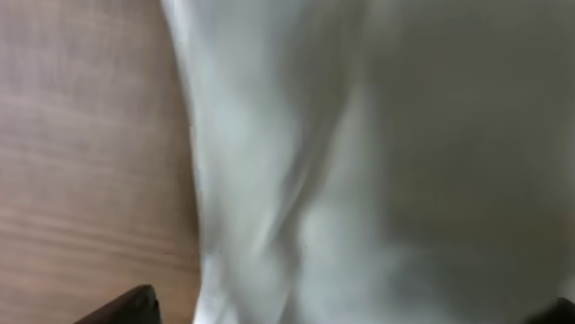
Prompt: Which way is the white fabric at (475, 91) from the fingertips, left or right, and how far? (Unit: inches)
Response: right by 1.1 inches

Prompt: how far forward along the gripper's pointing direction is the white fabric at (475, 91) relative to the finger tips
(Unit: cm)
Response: 1.5 centimetres

